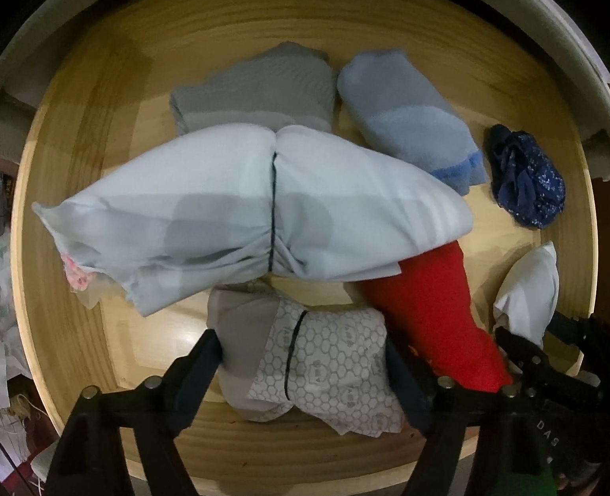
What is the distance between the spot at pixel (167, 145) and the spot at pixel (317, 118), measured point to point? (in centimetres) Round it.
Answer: Roughly 8 cm.
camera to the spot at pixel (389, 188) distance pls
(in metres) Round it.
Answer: About 0.08 m.
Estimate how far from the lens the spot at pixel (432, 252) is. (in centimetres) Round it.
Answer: Estimated at 11 cm.
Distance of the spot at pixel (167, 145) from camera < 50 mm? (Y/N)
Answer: N
